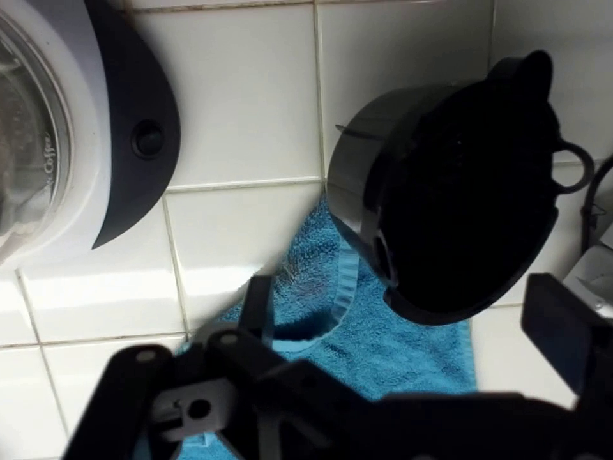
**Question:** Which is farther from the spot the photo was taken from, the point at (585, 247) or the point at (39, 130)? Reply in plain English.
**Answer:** The point at (585, 247) is the more distant one.

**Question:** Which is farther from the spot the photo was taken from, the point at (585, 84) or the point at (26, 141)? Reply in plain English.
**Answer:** The point at (585, 84) is the more distant one.

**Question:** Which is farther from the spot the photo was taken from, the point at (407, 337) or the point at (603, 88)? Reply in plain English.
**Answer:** The point at (407, 337) is the more distant one.

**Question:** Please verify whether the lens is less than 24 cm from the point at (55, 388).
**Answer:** Nope.

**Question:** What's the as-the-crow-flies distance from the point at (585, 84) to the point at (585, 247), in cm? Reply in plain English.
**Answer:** approx 11.7 cm

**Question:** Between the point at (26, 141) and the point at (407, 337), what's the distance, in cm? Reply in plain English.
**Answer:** Estimated: 29.0 cm.

